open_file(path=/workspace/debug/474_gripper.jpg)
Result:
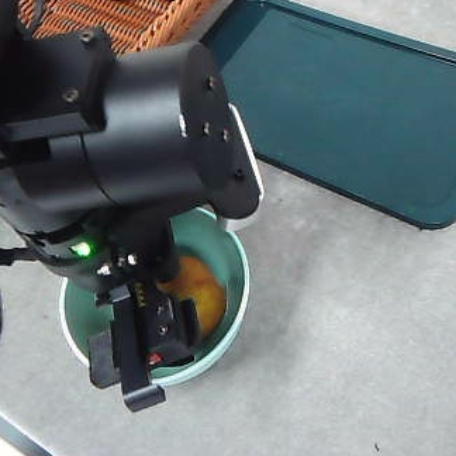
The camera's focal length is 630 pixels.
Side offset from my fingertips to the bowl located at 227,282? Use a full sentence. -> Relative to the jaws, the side-to-side position of the bowl located at 227,282 is 0.5 cm left.
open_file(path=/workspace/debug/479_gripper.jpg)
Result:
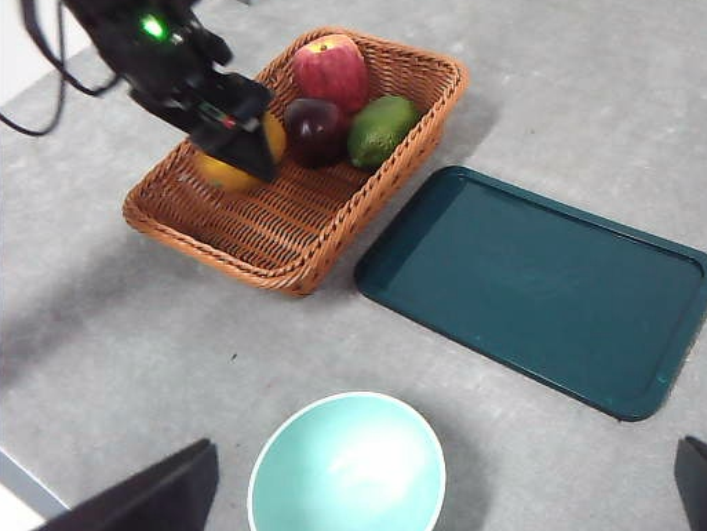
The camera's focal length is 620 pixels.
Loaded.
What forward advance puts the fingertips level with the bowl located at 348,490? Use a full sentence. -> In the pointing direction, the distance still to close between the jaws and the bowl located at 348,490 is 25.2 cm.
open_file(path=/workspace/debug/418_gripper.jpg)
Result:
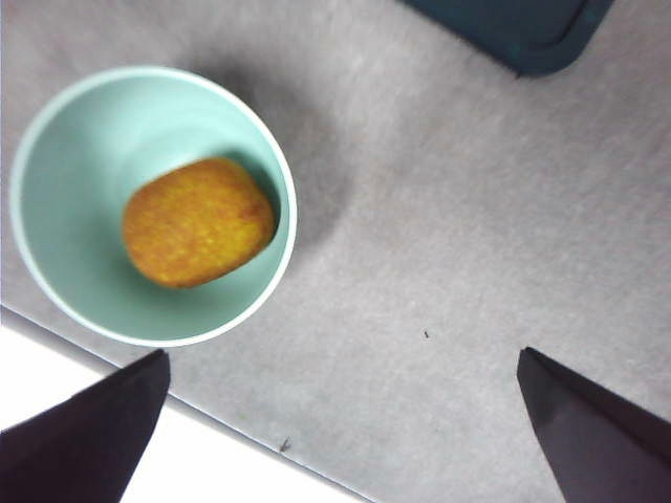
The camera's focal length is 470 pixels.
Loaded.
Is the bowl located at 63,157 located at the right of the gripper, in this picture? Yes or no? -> No
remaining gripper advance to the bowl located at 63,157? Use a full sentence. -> The fingertips would come level with the bowl located at 63,157 after a forward move of 11.5 cm.
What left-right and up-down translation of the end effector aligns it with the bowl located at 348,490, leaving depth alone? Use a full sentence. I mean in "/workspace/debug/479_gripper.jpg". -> For a straight-on approach to the bowl located at 348,490, shift the end effector 6.9 cm left and 20.1 cm down.
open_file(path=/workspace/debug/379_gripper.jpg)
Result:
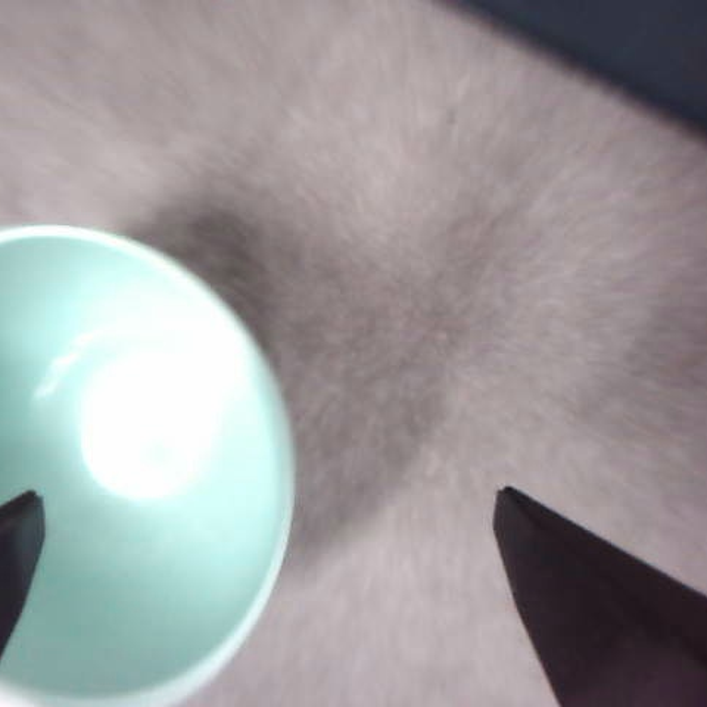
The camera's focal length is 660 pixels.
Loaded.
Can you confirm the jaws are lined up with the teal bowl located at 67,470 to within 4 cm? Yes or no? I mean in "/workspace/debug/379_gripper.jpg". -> No
